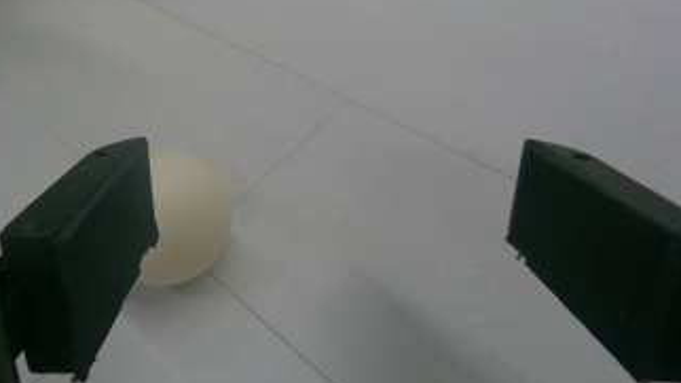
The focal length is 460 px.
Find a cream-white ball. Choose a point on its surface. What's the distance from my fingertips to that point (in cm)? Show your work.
Where the fingertips would meet: pixel (325, 168), depth ≈ 11.2 cm
Cream-white ball: pixel (191, 195), depth ≈ 12.9 cm
Forward = object depth - fingertip depth = 12.9 - 11.2 = 1.7 cm
Right of the fingertips ≈ -3.6 cm
Down from the fingertips ≈ 0.9 cm
Total distance = √(forward² + right² + down²) = √(1.7² + (-3.6)² + 0.9²) = 4.1 cm
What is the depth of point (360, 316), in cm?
13.3
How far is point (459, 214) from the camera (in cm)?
15.3
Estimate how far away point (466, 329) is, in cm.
12.7
